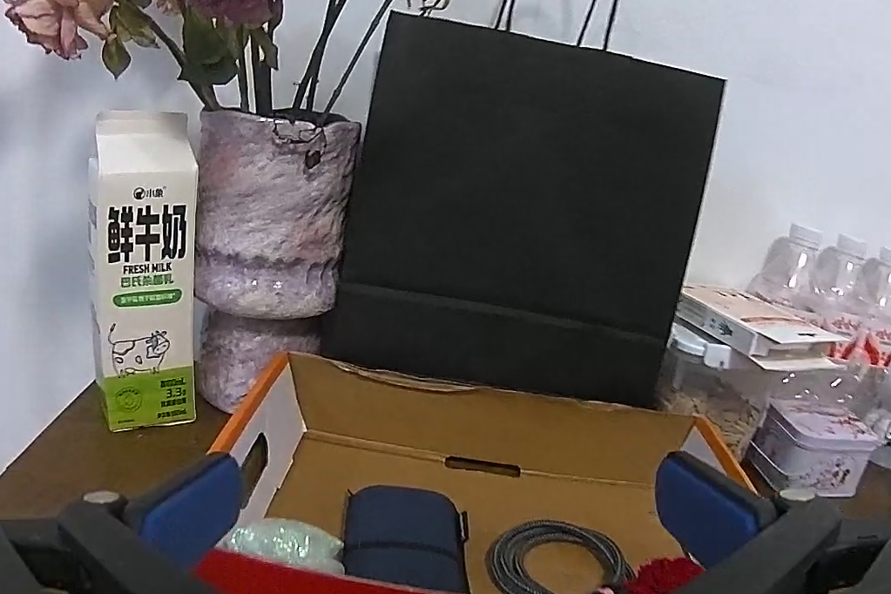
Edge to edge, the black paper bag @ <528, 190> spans 25.1 cm.
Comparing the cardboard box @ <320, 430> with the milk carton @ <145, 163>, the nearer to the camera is the milk carton.
